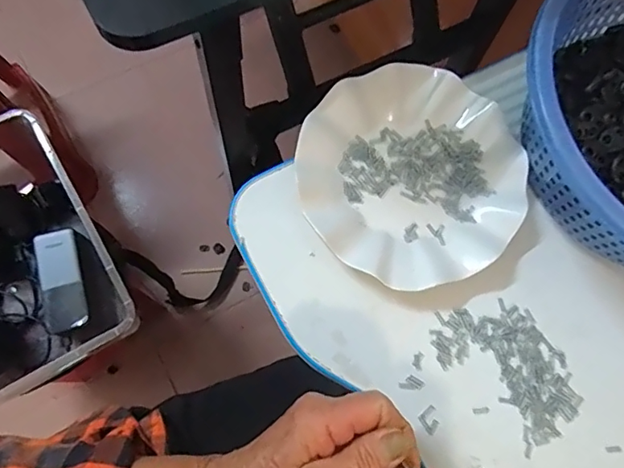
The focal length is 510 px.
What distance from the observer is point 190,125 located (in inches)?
56.71

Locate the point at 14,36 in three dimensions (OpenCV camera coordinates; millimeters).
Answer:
(-739, -491, 1259)

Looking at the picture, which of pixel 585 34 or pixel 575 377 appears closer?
pixel 575 377

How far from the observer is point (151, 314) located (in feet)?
3.446

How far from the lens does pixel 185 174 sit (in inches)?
59.37

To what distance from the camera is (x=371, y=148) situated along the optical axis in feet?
1.420

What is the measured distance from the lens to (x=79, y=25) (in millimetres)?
1259

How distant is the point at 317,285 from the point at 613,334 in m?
0.236

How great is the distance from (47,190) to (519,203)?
0.617 m

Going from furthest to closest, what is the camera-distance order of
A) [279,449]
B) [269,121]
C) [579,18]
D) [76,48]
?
[76,48]
[269,121]
[579,18]
[279,449]

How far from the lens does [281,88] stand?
0.583m

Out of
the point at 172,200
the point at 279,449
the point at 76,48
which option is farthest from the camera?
the point at 172,200

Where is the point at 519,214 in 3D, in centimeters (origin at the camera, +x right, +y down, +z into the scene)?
(16.6, -1.6, 40.5)

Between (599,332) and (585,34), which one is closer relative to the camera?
(599,332)

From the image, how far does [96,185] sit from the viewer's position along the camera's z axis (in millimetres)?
1154

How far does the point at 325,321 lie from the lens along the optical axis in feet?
1.284

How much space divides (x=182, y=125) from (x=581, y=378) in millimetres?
1255

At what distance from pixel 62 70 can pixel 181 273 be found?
0.604m

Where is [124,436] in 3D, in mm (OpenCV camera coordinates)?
(-126, 135, 339)

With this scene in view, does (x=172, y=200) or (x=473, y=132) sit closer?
(x=473, y=132)

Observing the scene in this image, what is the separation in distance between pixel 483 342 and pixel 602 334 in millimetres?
94

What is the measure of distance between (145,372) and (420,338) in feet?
2.581

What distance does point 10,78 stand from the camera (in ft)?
3.672
